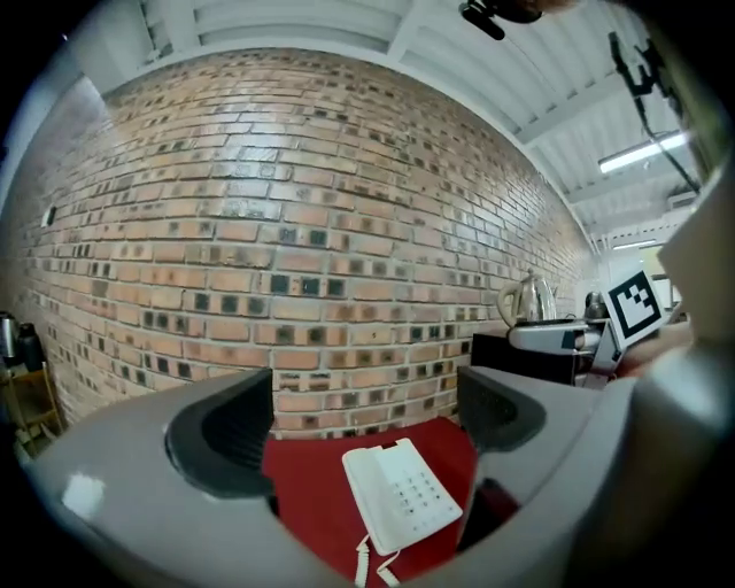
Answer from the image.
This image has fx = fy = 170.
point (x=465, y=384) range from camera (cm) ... 9
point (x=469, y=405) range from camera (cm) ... 8
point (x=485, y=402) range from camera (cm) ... 7
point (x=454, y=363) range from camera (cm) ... 53
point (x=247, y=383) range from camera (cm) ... 7
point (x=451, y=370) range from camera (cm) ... 52
